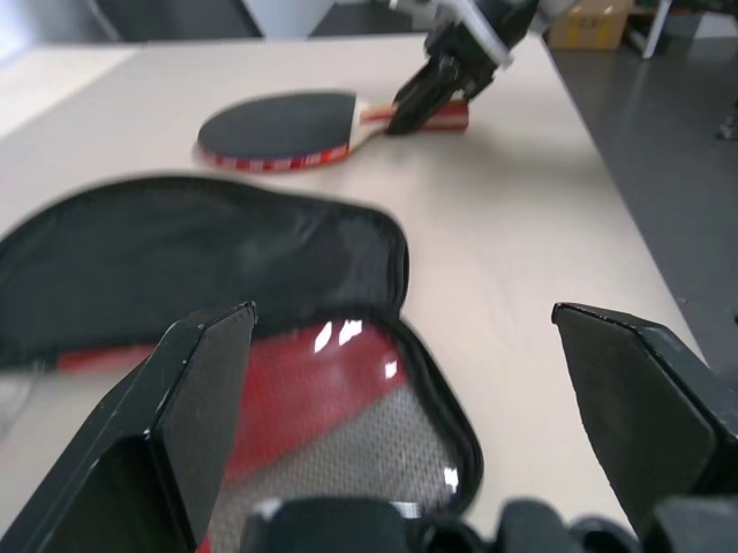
Distance of the surface at (45, 362) from the lens? Use a full sentence.
The range from the camera to the surface at (45, 362) is 23.6 cm.
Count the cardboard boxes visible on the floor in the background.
One
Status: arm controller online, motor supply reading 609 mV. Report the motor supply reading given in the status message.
609 mV
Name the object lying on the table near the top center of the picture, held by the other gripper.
A table tennis paddle
The surface at (467, 58) vs the surface at (650, 264), which is nearer the lens? Use a full sentence.
The nearer to the camera, of the surface at (467, 58) and the surface at (650, 264), is the surface at (650, 264).
From the camera's point of view, is the floppy case at pixel (206, 254) or the surface at (338, 339) farther away? Use a full sentence.
Checking the surface at (338, 339) against the floppy case at pixel (206, 254), the farther from the camera turns out to be the floppy case at pixel (206, 254).
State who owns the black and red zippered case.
I can't tell from the photo who owns the case.
Need depth of the surface at (382, 362) from the camera. Use a full sentence.
From where the picture was taken, the surface at (382, 362) is about 22.1 cm away.
